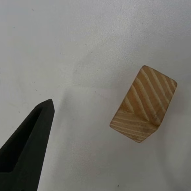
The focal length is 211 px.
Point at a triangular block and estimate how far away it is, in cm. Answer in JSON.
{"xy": [144, 104], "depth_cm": 12.0}
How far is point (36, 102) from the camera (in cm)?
15.1
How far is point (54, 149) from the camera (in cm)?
16.0
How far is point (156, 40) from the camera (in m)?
0.127
